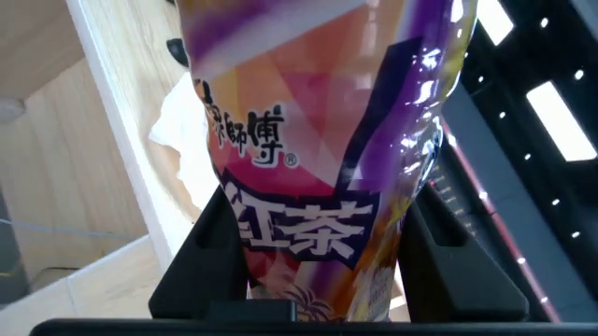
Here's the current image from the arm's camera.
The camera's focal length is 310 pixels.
### What is the depth value of the spot at <311, 245>?
around 72 millimetres

### I wonder if the spot at <260, 164> is further away from the camera than the spot at <15, 162>. Return a boolean.
false

### What depth does the camera see the spot at <314, 58> at?
around 51 millimetres

### How far away from the viewer does the spot at <265, 189> sit?
around 65 millimetres

### Given the spot at <144, 192> and the spot at <226, 247>, return the one closer to the camera.
the spot at <226, 247>

### Can you estimate how far the spot at <144, 192> is from the spot at <15, 162>?
around 1187 millimetres

